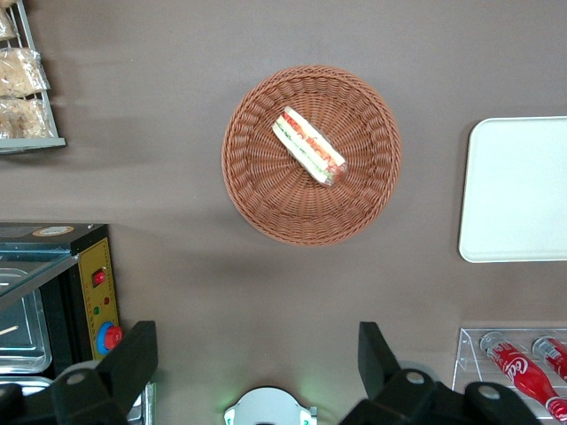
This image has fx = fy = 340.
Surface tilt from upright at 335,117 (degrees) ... 87°
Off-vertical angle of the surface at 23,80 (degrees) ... 79°
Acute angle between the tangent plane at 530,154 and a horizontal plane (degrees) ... 1°
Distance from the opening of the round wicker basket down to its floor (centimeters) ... 5 centimeters
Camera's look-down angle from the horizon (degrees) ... 77°
